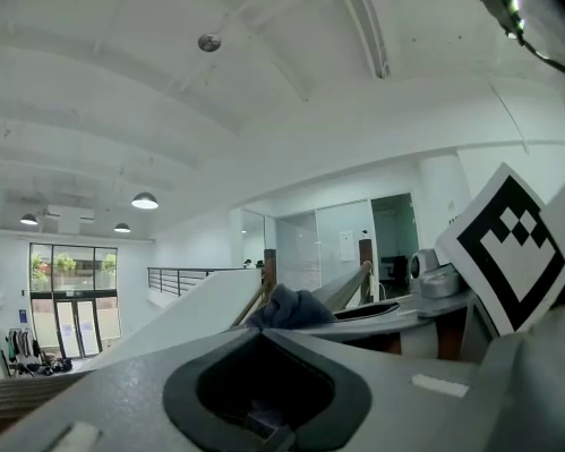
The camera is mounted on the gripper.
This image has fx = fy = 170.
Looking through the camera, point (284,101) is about 249.4 cm away.
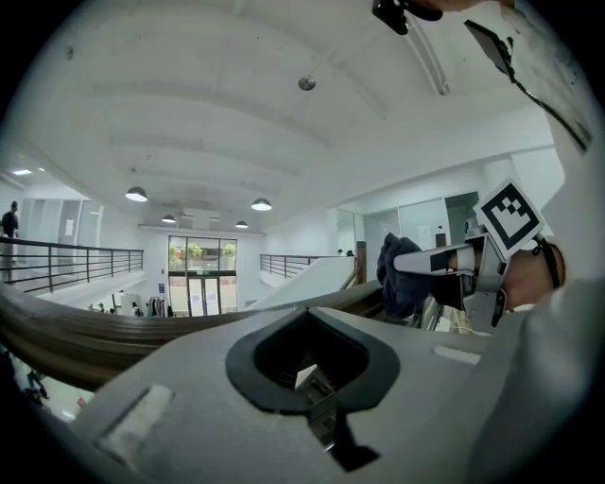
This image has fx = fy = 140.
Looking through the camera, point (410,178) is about 174.6 cm away.
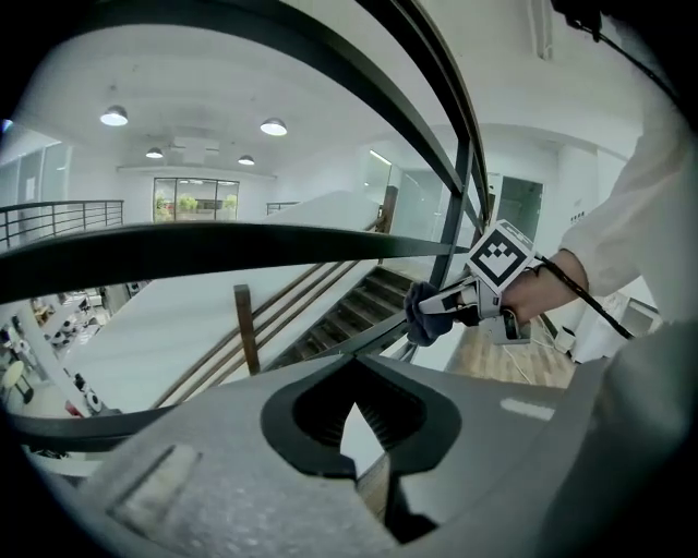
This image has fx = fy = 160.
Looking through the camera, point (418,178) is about 366.0 cm away.
